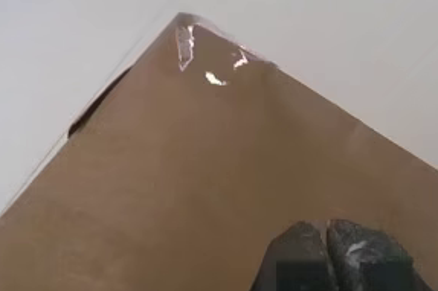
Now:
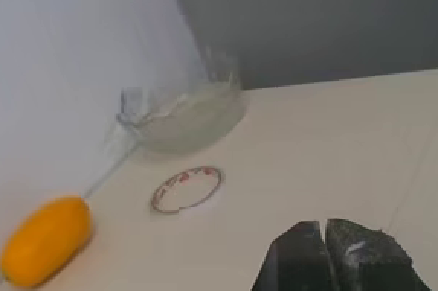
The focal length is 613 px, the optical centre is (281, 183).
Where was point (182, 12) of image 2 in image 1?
out of view
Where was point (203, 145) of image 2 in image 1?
out of view
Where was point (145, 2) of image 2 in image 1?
out of view
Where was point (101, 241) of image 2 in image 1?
out of view
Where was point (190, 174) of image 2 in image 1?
out of view
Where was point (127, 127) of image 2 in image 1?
out of view
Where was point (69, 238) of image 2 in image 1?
out of view
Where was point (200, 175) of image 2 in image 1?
out of view
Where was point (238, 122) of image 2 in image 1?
out of view
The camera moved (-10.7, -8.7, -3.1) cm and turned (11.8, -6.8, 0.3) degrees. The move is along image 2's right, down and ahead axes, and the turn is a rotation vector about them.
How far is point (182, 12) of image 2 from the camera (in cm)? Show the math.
In image 1: out of view, so can't triangulate
Depth by eye ≈ 92.3 cm
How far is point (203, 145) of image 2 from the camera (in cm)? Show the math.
In image 1: out of view, so can't triangulate
Depth by eye ≈ 75.7 cm
